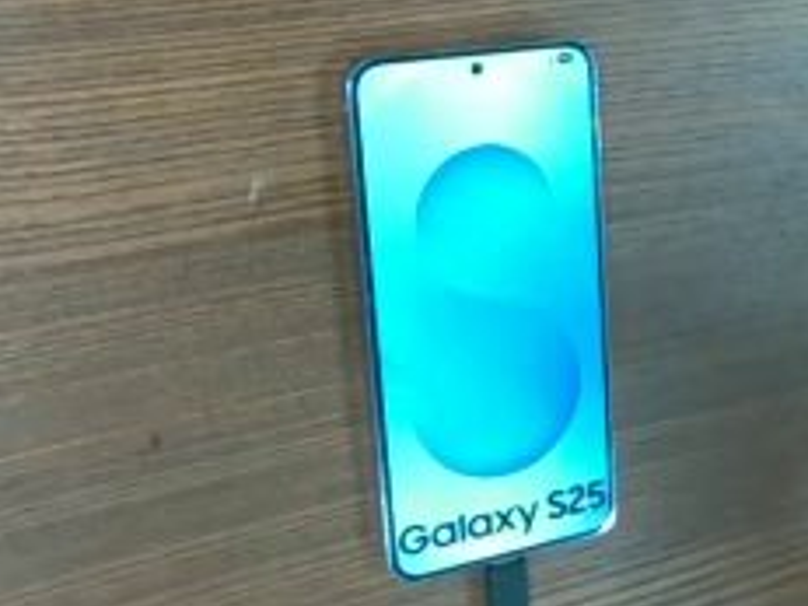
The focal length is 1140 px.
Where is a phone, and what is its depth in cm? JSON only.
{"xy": [473, 120], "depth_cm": 30.5}
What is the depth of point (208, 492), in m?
0.297
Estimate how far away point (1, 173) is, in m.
0.268
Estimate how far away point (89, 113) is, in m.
0.274
